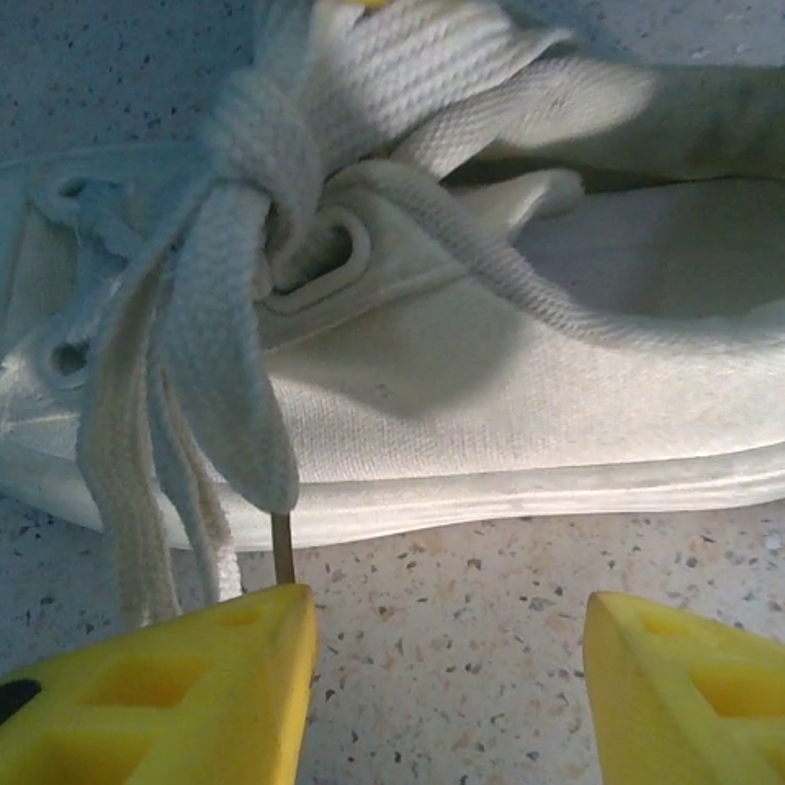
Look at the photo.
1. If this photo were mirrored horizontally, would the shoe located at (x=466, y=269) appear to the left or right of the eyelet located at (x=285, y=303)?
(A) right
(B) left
B
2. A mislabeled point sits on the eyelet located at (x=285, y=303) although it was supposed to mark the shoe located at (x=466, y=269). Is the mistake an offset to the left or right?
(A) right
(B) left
B
